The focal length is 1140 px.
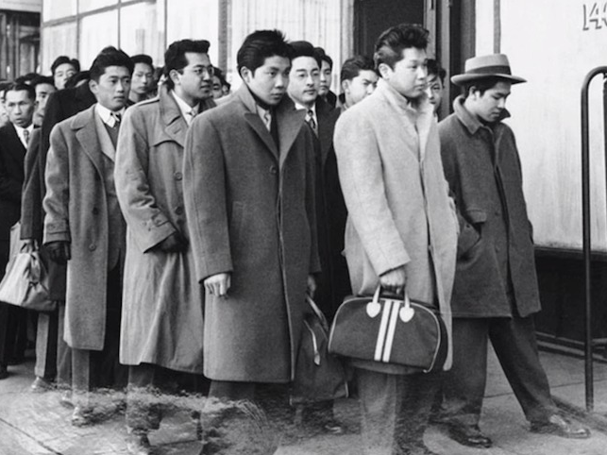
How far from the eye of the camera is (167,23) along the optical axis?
1346 centimetres

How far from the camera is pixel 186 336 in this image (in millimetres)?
5501

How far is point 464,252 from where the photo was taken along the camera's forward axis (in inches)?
228

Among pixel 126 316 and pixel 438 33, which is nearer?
pixel 126 316

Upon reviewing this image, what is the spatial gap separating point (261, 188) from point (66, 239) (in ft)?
5.42

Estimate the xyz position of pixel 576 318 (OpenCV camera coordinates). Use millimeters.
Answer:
(1859, 621, 7796)

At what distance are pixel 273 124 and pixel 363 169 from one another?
1.63 feet

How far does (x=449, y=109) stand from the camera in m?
9.00

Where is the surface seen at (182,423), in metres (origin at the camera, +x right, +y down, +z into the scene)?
(-0.66, 1.07, 6.25)

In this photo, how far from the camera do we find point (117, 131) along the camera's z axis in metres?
6.41

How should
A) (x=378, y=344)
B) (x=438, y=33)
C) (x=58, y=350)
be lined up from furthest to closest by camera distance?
(x=438, y=33)
(x=58, y=350)
(x=378, y=344)

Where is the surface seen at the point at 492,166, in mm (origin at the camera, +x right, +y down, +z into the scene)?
(984, -317, 5953)

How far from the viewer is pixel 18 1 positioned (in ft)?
55.8

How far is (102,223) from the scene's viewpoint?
6.31 meters

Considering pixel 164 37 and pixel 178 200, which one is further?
pixel 164 37

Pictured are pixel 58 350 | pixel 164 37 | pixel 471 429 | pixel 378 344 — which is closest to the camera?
pixel 378 344

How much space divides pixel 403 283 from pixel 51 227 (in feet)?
7.39

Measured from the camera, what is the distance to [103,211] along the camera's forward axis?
6.32 meters

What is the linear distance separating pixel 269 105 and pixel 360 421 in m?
1.97

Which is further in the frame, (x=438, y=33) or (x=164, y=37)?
(x=164, y=37)

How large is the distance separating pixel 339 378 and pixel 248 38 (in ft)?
5.24

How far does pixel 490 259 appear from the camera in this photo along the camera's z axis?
229 inches

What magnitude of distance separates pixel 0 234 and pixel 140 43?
6.65 metres
